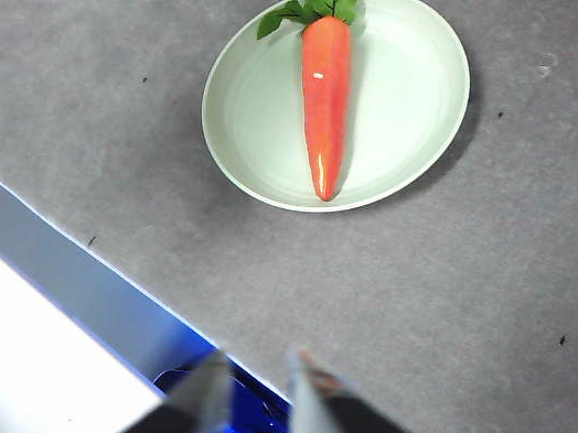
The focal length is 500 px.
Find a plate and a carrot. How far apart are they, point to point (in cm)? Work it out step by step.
Plate: at (408, 99), depth ≈ 37.9 cm
Carrot: at (324, 19), depth ≈ 37.4 cm
Gap in the image plane ≈ 8.7 cm
Depth gap = 37.9 - 37.4 = 0.5 cm
Total distance = sqrt(gap in the image plane^2 + depth gap^2) = sqrt(8.7^2 + 0.5^2) = 8.7 cm
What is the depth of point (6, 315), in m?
0.41
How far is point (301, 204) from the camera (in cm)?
35.9
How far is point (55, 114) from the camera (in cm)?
46.6
